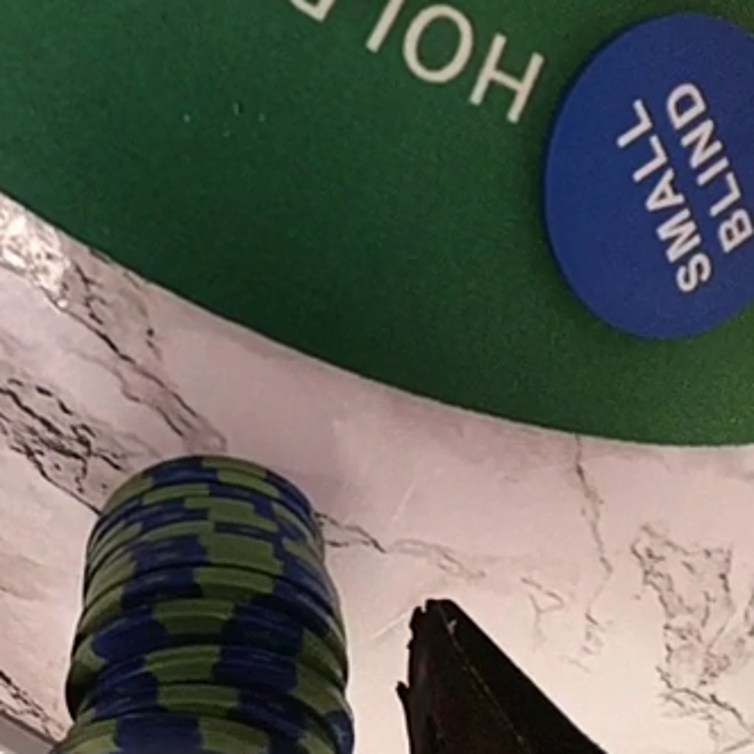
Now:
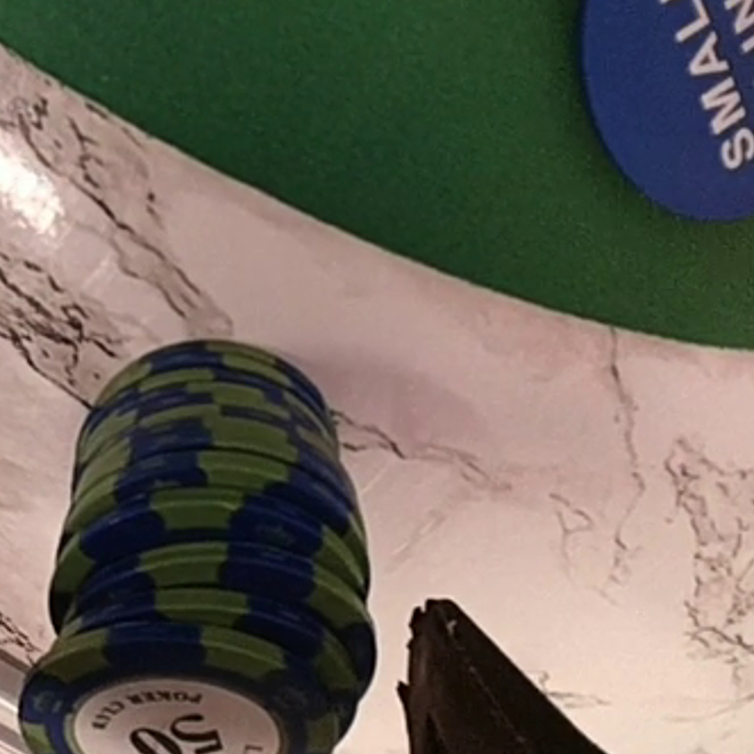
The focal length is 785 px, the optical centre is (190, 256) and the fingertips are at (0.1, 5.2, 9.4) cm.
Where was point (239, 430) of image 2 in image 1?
[231, 546]
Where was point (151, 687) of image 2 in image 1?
out of view
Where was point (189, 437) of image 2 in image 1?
[187, 554]
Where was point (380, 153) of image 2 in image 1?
[357, 293]
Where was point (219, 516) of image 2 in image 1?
[213, 624]
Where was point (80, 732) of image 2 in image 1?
out of view
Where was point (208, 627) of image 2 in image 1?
[204, 717]
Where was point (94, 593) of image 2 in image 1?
[105, 688]
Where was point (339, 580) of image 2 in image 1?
[319, 675]
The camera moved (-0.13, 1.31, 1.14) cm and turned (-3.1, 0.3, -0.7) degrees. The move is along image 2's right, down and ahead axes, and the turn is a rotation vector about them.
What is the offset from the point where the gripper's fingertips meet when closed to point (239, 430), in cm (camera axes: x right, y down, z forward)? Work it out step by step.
In image 1: (231, 546)
Lens distortion: too large to triangulate
Depth by eye ≈ 9.2 cm
Right of the camera = (x - centre x) × depth / focal length = (239 - 190) × 9.2 / 785 = 0.6 cm
Down from the camera = (y - centre y) × depth / focal length = (430 - 256) × 9.2 / 785 = 2.0 cm
Offset = (right, down, depth) - fingertips = (0.6, 2.0, 9.2) - (0.1, 5.2, 9.4) = (0.5, -3.2, -0.2) cm
Between the fingers? no
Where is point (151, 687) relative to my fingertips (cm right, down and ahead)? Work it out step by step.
In image 1: out of view, so can't triangulate
Depth by eye ≈ 7.5 cm
Right of the camera ≈ -0.4 cm
Down from the camera ≈ 4.6 cm
Offset = (right, down, depth) - fingertips = (-0.4, 4.6, 7.5) - (0.1, 5.2, 9.4) = (-0.5, -0.6, -1.9) cm
Between the fingers? maybe
